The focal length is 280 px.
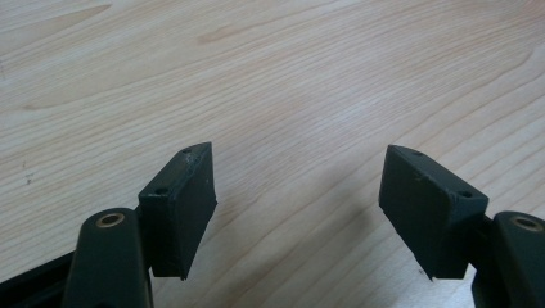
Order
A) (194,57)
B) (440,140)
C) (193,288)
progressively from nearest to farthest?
(193,288) → (440,140) → (194,57)

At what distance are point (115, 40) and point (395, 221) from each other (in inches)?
6.49

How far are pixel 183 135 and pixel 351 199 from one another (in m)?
0.079

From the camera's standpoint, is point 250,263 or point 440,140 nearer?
point 250,263

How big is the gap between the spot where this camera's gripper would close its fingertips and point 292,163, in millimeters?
8

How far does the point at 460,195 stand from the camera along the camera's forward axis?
0.066m

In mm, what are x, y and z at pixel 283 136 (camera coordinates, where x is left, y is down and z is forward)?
(-5, -8, 126)

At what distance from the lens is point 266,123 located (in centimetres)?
12.9

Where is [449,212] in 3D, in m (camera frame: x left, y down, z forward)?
(-0.042, 0.014, 0.067)

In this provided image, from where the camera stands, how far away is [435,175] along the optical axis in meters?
0.074

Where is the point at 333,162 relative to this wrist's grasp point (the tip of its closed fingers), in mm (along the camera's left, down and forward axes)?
(-17, -4, 7)

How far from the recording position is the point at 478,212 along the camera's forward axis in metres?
0.065

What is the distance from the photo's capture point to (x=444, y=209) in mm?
68

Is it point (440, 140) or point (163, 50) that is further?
point (163, 50)

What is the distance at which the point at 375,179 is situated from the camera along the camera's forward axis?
11.8 cm

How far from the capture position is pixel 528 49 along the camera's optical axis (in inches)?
5.77

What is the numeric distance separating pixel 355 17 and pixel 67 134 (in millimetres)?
160

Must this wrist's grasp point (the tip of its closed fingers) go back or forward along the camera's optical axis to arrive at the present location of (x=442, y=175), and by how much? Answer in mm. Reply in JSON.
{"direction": "back", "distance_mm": 39}

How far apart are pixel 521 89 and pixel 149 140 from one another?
0.590ft

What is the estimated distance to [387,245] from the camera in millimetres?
107

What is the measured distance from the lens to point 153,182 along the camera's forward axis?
0.235 feet

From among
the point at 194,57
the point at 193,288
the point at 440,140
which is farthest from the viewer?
the point at 194,57

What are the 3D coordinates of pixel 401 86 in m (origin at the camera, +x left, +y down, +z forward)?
(-0.064, -0.034, 0.137)

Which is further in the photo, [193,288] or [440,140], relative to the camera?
[440,140]

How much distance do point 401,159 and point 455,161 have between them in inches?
2.15

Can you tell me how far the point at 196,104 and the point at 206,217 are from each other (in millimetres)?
61

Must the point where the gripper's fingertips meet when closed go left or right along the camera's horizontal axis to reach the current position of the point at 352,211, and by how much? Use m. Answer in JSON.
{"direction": "right", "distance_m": 0.023}
